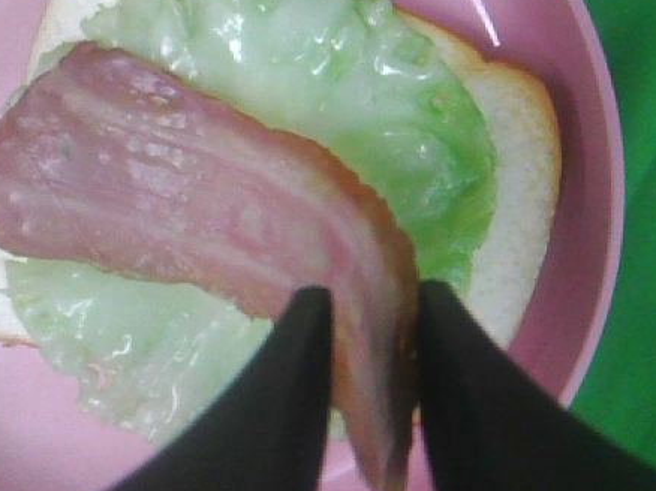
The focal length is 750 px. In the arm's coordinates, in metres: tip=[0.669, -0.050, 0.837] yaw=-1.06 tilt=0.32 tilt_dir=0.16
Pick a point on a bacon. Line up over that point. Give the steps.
Bacon: pixel (116, 169)
Where the gripper would land: (365, 338)
Gap right in the picture ≈ -0.043 m
Gap up in the picture ≈ 0.024 m
Picture right, in the arm's axes = (cos(yaw), sin(yaw)) = (cos(-1.06), sin(-1.06)) = (0.489, -0.872)
Picture up, in the arm's axes = (-sin(yaw), cos(yaw)) = (0.872, 0.489)
Move = gap right × picture right + gap up × picture up = -0.043 × (0.489, -0.872) + 0.024 × (0.872, 0.489) = (0.000, 0.049) m
Target = tip + move = (0.669, -0.050) + (0.000, 0.049) = (0.669, -0.001) m
Distance to move = √(0.000² + 0.049²) = 0.049 m
Lined up already (within 0.02 m)? 0.049 ≥ 0.02, so no
